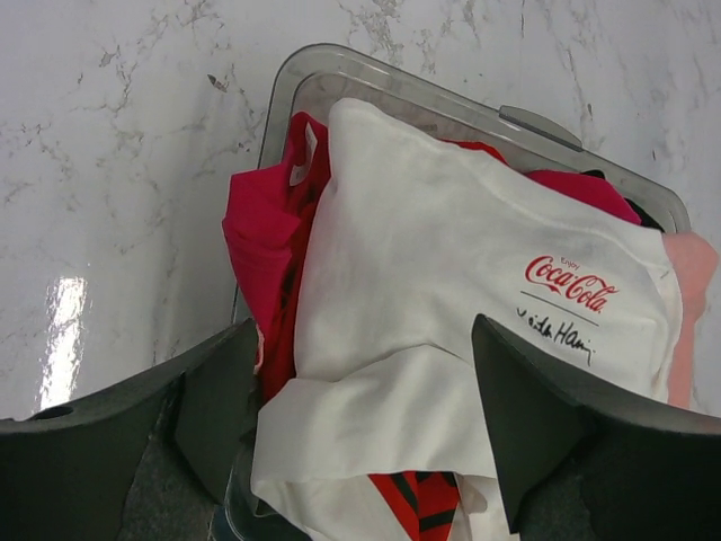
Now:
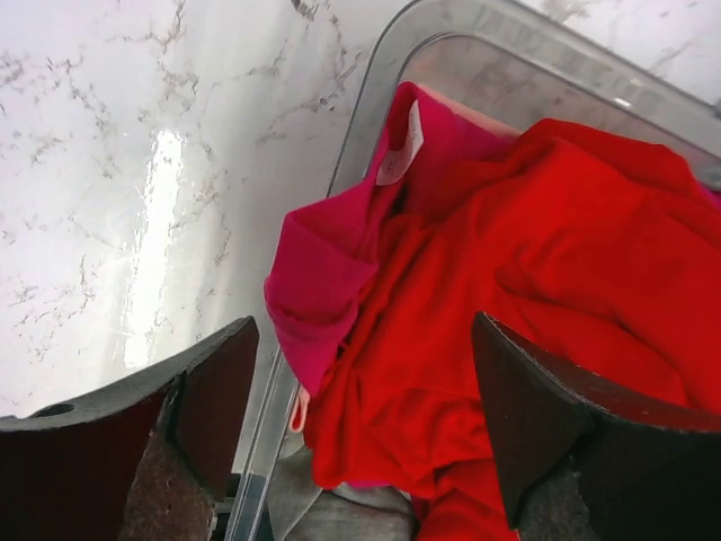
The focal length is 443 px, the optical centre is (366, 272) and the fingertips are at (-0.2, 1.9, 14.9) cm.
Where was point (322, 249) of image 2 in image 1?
[261, 200]
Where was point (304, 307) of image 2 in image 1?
[253, 233]
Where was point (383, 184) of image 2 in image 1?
[294, 184]
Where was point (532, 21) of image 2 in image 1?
[373, 64]
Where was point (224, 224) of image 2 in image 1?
[172, 243]
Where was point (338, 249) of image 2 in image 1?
[272, 204]
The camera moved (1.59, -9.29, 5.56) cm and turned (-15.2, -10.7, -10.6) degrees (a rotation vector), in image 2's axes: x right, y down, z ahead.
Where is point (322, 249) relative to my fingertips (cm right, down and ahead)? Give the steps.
Same point in image 1: (261, 200)
Lens distortion: small
Corrected for the turn = (261, 200) rotated by (15.2, 10.7, 10.6) degrees = (367, 62)
Parallax in y = 62 - 249 = -187 px
Pixels from centre = 62 - 272 = -210 px
Depth = (focal length · move down - pixels from centre · move ahead) / parallax = (443 · (-9.29) - (-210) · 5.56) / (-187) = (-4115.47 - (-1167.6)) / (-187) = -2947.87 / (-187) = 15.8 cm
Right of the camera = (x - centre x) · depth / focal length = (322 - 366) · 15.8 / 443 = -1.6 cm
Down from the camera = (y - centre y) · depth / focal length = (249 - 272) · 15.8 / 443 = -0.8 cm
Offset = (right, down, depth) - fingertips = (-1.6, -0.8, 15.8) - (-0.2, 1.9, 14.9) = (-1.4, -2.7, 0.9) cm
Would closing now pinch that exact spot? no
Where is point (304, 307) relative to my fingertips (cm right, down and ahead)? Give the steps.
Same point in image 1: (253, 233)
Lens distortion: small
Corrected for the turn = (253, 233) rotated by (15.2, 10.7, 10.6) degrees = (354, 98)
Parallax in y = 98 - 307 = -209 px
Pixels from centre = 98 - 272 = -174 px
Depth = (focal length · move down - pixels from centre · move ahead) / parallax = (443 · (-9.29) - (-174) · 5.56) / (-209) = (-4115.47 - (-967.44)) / (-209) = -3148.03 / (-209) = 15.1 cm
Right of the camera = (x - centre x) · depth / focal length = (304 - 366) · 15.1 / 443 = -2.1 cm
Down from the camera = (y - centre y) · depth / focal length = (307 - 272) · 15.1 / 443 = 1.2 cm
Offset = (right, down, depth) - fingertips = (-2.1, 1.2, 15.1) - (-0.2, 1.9, 14.9) = (-1.9, -0.7, 0.2) cm
Would closing now pinch that exact spot? maybe
